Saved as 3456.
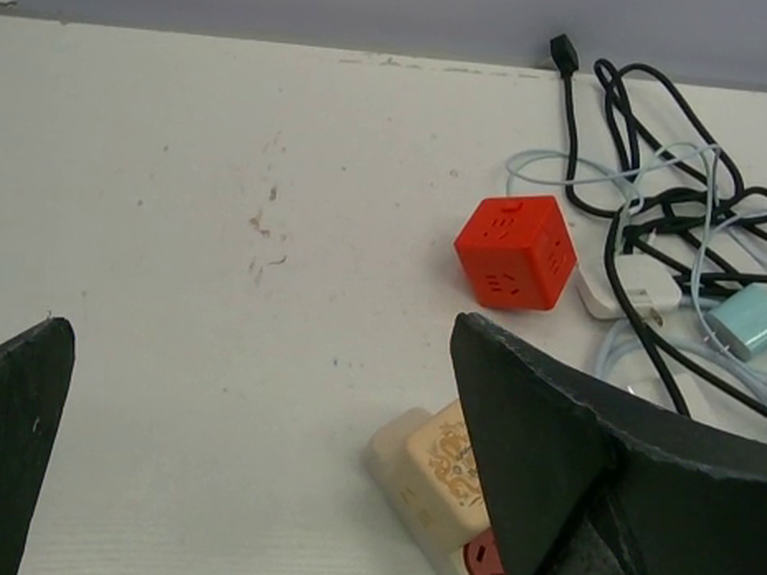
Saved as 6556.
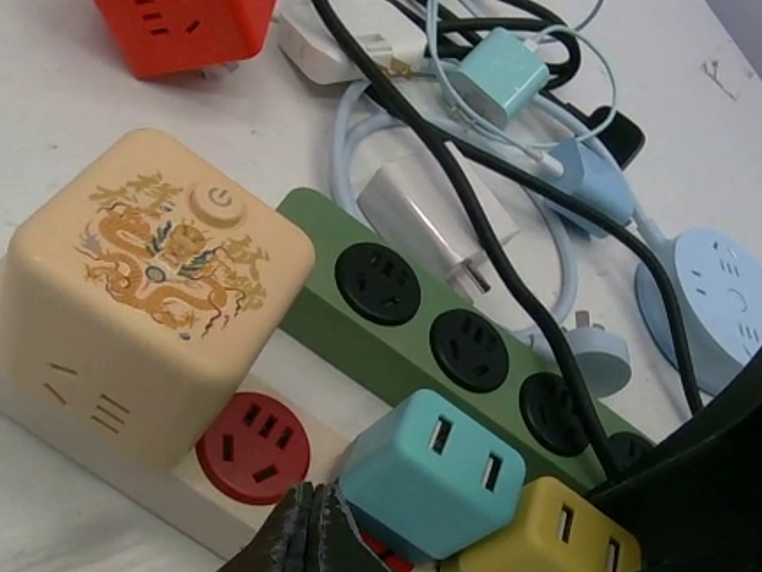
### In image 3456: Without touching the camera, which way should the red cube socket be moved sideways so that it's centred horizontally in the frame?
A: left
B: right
A

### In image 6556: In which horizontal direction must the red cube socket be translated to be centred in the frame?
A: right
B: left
A

